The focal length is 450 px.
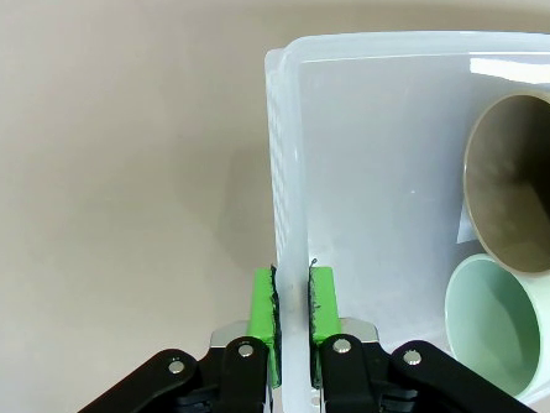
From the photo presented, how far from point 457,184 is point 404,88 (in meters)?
0.068

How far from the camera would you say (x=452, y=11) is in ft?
0.732

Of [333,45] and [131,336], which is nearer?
[333,45]

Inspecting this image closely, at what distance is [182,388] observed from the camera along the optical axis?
0.099 metres

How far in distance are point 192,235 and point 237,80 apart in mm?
102

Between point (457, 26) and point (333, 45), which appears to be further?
point (457, 26)

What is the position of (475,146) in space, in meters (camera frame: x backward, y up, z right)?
(-0.221, 0.031, 0.107)

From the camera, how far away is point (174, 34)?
229 millimetres

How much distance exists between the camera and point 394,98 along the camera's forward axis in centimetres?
21.1

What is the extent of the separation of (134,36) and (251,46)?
0.067m

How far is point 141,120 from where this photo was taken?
0.819ft

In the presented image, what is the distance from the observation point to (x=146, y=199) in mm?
271

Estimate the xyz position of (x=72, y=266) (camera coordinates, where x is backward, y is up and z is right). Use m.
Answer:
(-0.293, -0.044, -0.143)

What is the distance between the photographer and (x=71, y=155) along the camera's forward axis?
0.258 m

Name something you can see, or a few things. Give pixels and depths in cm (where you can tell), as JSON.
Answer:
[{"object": "brown cup", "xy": [529, 186], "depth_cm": 22.8}, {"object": "thin wall", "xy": [289, 186], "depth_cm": 15.9}, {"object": "mint cup", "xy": [495, 336]}]

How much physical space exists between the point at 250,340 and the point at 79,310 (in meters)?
0.243

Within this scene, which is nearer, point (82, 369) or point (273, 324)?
point (273, 324)

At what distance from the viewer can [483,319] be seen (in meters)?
0.240
